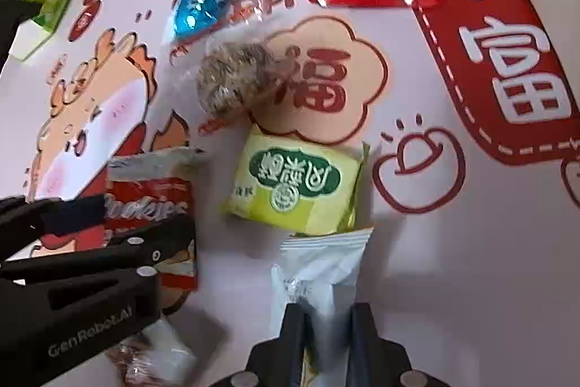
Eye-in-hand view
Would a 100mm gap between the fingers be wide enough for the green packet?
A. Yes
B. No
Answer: A. Yes
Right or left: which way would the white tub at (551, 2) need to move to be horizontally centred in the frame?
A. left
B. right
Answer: A. left
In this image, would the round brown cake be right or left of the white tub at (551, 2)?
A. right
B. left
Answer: B. left
